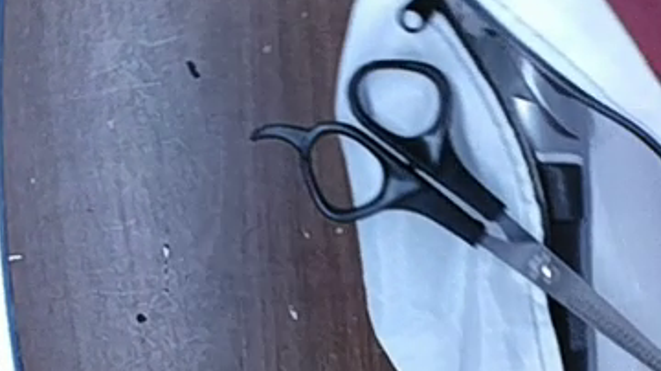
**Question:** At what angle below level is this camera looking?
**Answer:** Roughly 86 degrees.

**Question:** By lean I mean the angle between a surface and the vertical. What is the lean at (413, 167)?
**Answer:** Roughly 73 degrees.

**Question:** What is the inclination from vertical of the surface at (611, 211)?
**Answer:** Roughly 57 degrees.

